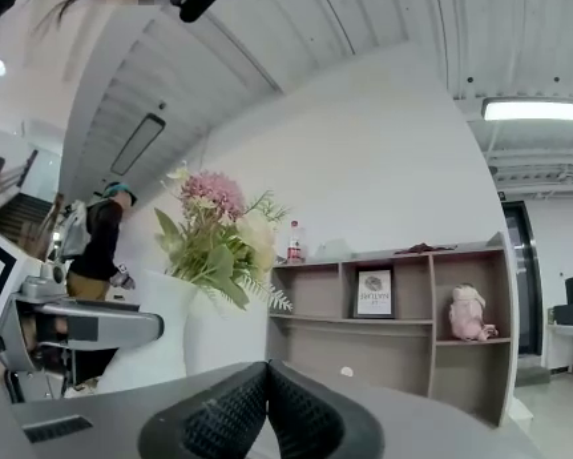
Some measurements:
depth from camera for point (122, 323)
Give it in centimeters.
8.7 centimeters, roughly.
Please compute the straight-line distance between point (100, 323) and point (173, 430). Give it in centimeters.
roughly 8.3 centimeters
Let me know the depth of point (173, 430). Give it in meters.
About 0.036 meters.
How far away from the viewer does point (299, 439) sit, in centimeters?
I'd say 6.3 centimeters.
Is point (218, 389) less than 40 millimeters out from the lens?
no
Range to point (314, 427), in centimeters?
The depth is 5.8 centimeters.
